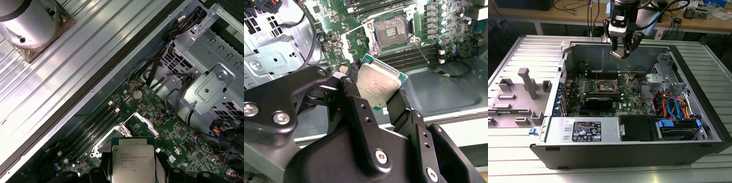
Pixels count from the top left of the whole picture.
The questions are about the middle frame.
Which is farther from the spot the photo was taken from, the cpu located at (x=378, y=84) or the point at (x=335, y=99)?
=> The cpu located at (x=378, y=84).
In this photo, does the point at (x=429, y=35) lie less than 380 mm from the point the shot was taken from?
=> Yep.
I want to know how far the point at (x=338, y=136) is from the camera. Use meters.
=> 0.072 m.
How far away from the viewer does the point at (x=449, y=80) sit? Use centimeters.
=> 27.8 cm.
